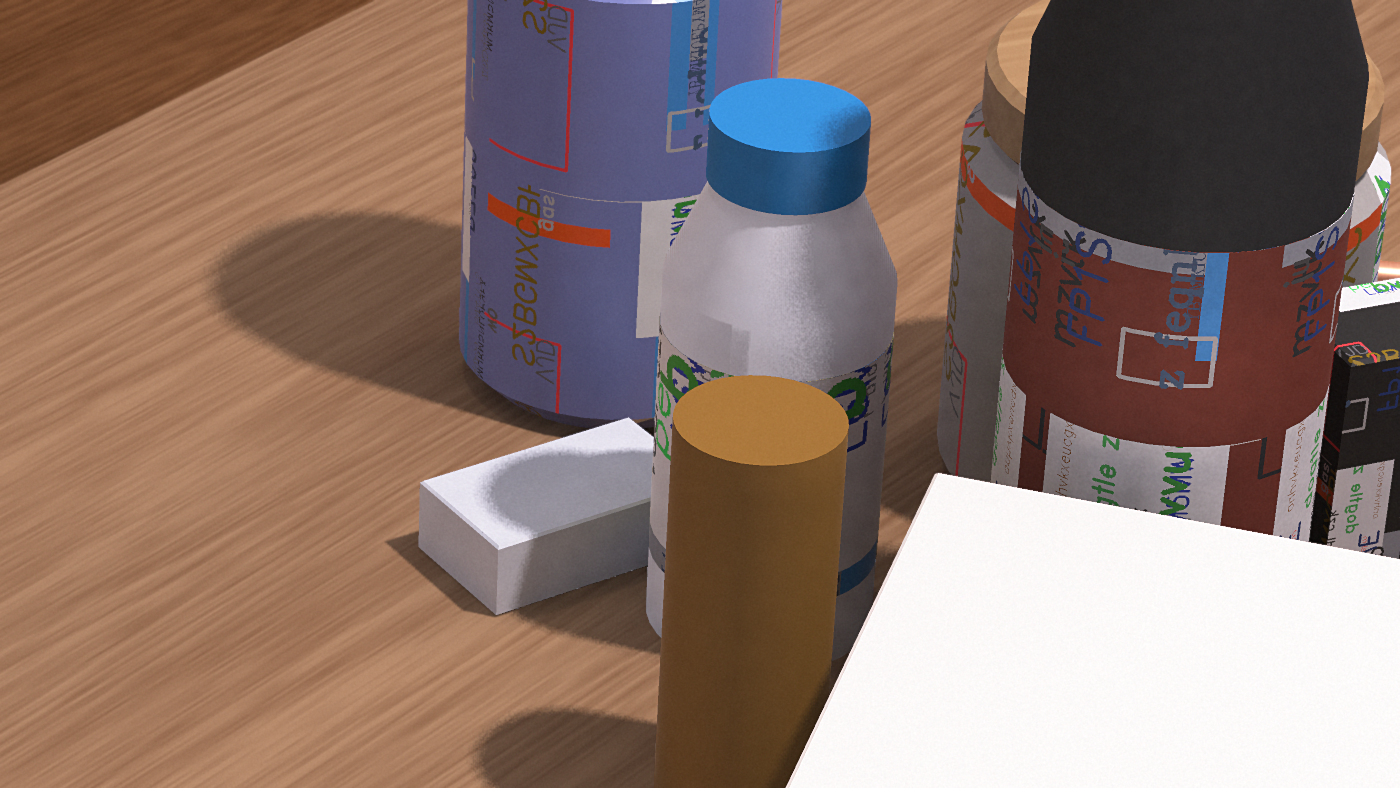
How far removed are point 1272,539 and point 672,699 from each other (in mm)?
114

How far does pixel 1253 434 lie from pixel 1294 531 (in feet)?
0.099

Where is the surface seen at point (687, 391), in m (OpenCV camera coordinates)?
(-0.002, 0.000, 0.903)

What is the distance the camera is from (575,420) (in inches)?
39.29

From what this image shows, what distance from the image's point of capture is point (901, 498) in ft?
3.229

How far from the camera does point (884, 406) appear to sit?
0.914 m

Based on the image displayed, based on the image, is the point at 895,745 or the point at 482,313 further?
the point at 482,313

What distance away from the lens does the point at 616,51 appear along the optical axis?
95.1 cm

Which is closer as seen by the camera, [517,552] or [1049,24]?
[1049,24]

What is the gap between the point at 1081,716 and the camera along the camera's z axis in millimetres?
792

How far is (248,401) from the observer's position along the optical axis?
1005 mm

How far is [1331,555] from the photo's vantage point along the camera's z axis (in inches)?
33.04

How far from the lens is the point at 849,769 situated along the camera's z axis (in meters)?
0.776

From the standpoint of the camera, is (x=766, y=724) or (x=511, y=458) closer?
(x=766, y=724)

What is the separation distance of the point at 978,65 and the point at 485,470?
249mm

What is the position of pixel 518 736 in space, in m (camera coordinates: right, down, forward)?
(-0.034, 0.064, 0.904)

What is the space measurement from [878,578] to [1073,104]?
151 mm
